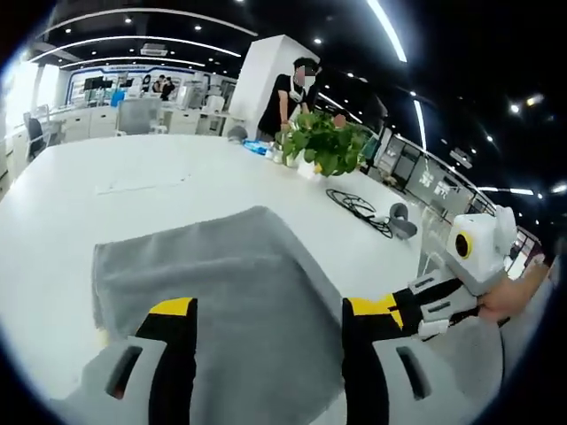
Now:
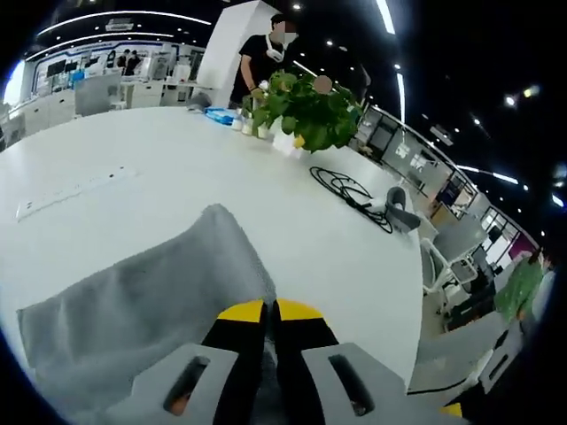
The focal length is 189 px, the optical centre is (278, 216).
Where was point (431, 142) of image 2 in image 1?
[452, 166]
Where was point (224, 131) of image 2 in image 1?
[259, 159]
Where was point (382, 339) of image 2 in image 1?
[370, 298]
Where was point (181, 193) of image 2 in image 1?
[233, 196]
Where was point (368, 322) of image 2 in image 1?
[359, 285]
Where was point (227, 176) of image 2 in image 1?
[264, 190]
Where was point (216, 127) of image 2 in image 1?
[252, 155]
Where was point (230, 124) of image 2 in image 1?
[264, 154]
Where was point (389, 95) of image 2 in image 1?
[409, 123]
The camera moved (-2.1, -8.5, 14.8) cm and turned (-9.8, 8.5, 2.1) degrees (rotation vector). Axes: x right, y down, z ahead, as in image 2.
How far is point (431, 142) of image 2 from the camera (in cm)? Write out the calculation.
Same point in image 1: (452, 166)
Lens distortion: too large to triangulate
Depth ~ 417.0 cm
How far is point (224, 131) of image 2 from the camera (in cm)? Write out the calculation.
Same point in image 1: (259, 159)
Lens distortion: too large to triangulate
Depth ~ 61.5 cm
